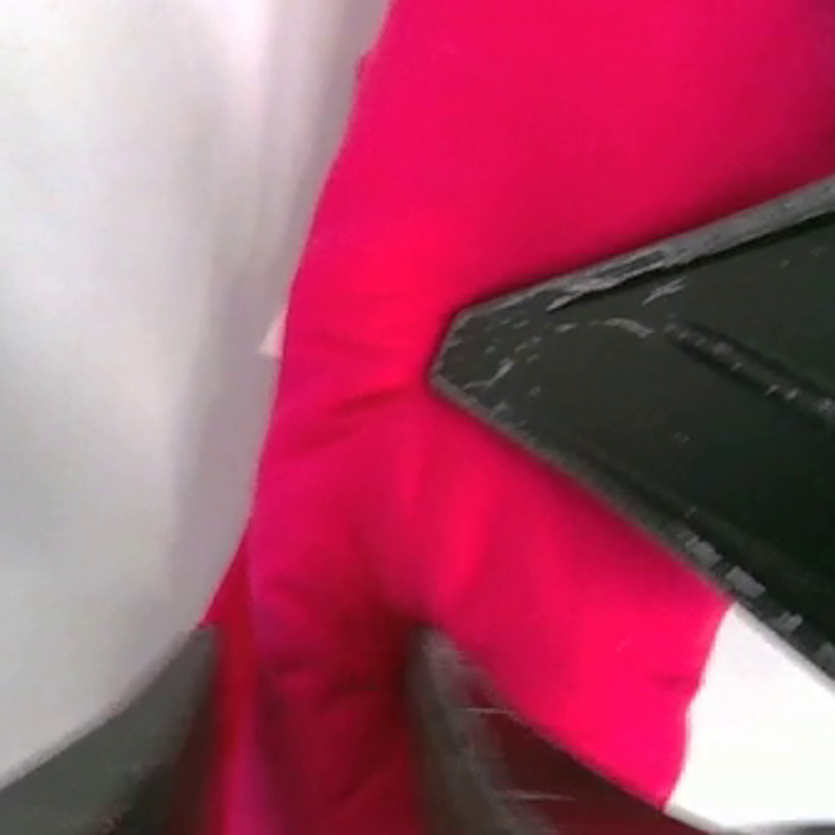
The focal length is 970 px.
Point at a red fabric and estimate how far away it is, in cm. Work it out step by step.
Location: (575, 98)
Edge pixels: (267, 446), (679, 568)
Span in the image = √((679 - 267)² + (568 - 446)²) = 430 px
True span ≈ 6.5 cm
Distance = focal length × true span / span in the image = 970 × 6.5 / 430 = 14.7 cm
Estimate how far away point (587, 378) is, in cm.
13.0
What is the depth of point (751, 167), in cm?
13.9
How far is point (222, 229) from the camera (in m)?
0.16
